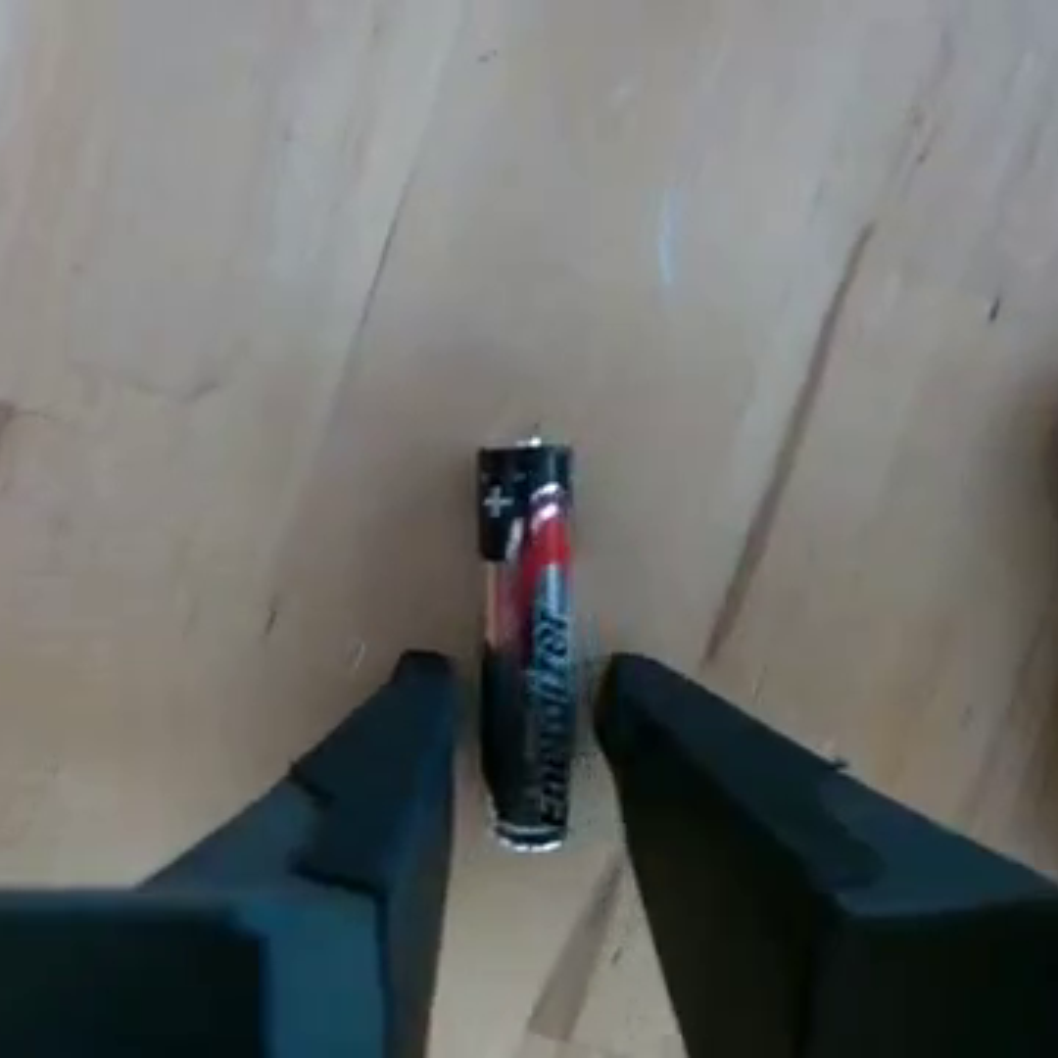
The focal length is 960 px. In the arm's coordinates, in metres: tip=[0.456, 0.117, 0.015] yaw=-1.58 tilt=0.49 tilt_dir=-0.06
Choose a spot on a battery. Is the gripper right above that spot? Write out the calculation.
Battery: at (527, 665)
Spot straight below the gripper: (541, 702)
Error right in the picture ≈ -0.003 m
Error up in the picture ≈ 0.004 m
Picture right, in the arm's axes = (cos(yaw), sin(yaw)) = (cos(-1.58), sin(-1.58)) = (-0.009, -1.000)
Picture up, in the arm's axes = (-sin(yaw), cos(yaw)) = (1.000, -0.009)
Move = error right × picture right + error up × picture up = -0.003 × (-0.009, -1.000) + 0.004 × (1.000, -0.009) = (0.004, 0.003) m
Target = tip + move = (0.456, 0.117) + (0.004, 0.003) = (0.460, 0.120) m
Length of the move = √(0.004² + 0.003²) = 0.005 m
Lined up (within 0.02 m)? 0.005 < 0.02, so yes
